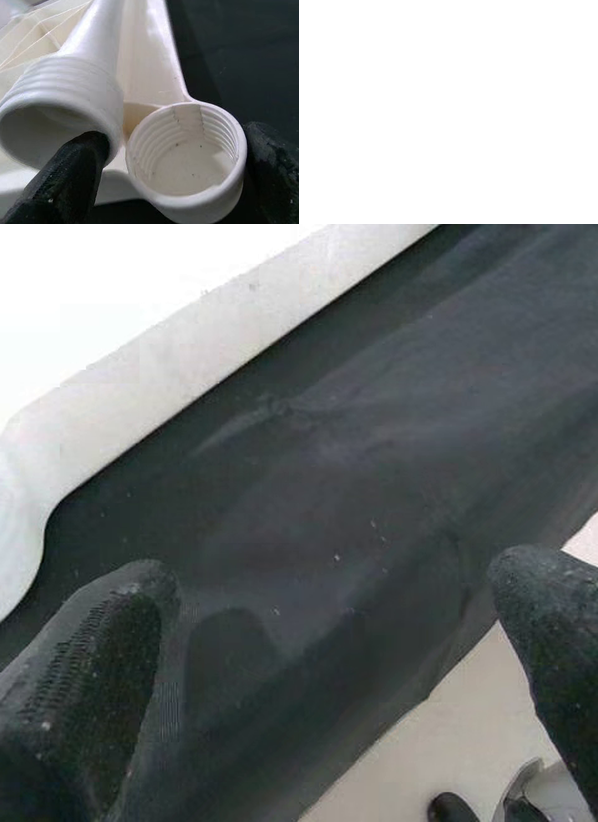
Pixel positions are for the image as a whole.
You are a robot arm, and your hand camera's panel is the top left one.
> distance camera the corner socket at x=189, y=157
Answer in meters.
The camera is 0.122 m from the corner socket at x=189, y=157.
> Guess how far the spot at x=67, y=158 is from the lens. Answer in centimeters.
It's roughly 6.9 cm from the lens.
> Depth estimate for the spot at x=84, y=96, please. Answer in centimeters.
7.9 cm, roughly.
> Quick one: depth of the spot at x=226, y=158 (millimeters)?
Depth: 107 mm.
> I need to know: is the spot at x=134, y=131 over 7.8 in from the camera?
nope
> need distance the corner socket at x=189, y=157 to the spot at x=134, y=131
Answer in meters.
0.042 m
